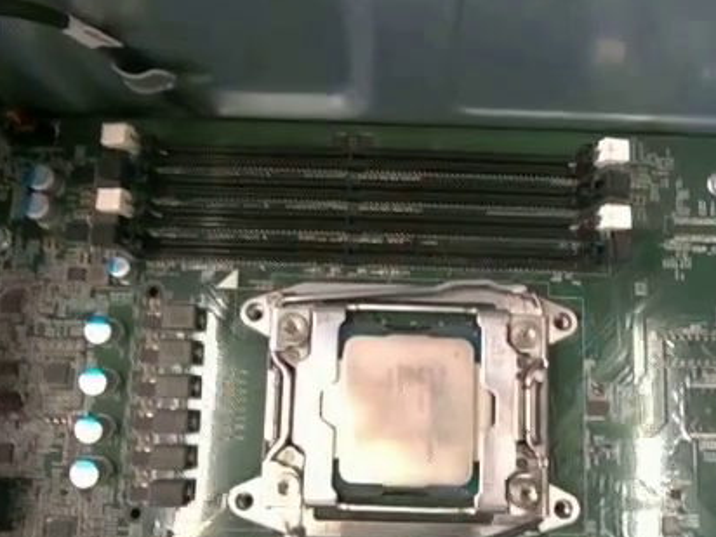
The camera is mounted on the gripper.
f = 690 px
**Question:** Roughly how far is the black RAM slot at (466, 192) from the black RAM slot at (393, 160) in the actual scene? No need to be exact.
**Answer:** Close to 25 millimeters.

